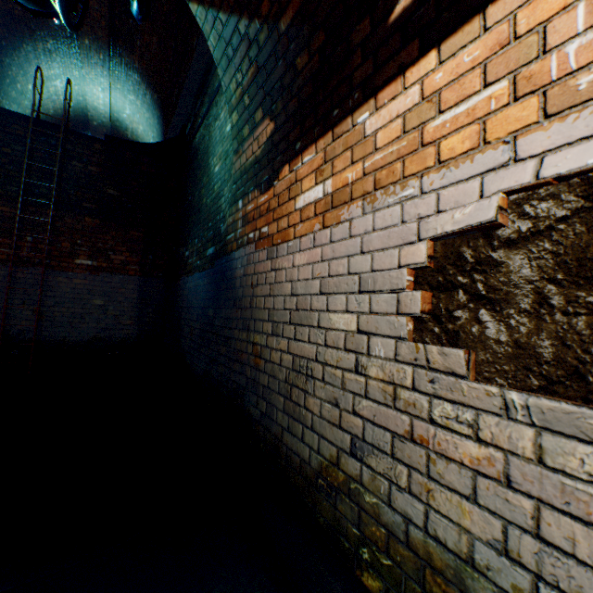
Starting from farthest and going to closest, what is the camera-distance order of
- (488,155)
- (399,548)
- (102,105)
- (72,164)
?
(102,105) > (72,164) > (399,548) > (488,155)

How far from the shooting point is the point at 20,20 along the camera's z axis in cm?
812

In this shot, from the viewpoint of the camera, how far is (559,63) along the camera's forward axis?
80cm

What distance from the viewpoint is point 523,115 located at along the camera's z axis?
0.86 metres

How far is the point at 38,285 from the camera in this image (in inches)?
213

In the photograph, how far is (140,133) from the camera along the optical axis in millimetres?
13133

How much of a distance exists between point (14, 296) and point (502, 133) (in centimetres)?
711

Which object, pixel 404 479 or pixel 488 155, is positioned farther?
pixel 404 479

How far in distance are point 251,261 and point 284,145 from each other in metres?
0.94

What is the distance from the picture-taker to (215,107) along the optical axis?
14.3ft

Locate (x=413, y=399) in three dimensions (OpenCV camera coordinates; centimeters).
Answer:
(44, 38, 110)

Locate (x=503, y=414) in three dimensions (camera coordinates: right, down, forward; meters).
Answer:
(0.59, 0.34, 0.85)

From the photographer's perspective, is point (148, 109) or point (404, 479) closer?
point (404, 479)

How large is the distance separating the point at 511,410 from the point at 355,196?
1071 millimetres

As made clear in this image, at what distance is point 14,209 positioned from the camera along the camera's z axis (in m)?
5.26

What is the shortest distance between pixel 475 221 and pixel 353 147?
2.72 ft

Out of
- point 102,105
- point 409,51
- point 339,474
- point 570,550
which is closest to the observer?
point 570,550

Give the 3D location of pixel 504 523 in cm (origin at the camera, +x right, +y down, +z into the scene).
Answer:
(58, 63, 82)

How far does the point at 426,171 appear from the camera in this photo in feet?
3.69

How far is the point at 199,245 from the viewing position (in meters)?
4.31

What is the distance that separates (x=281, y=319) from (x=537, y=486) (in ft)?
4.86

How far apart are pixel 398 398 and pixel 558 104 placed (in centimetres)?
103

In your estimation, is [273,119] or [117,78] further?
[117,78]
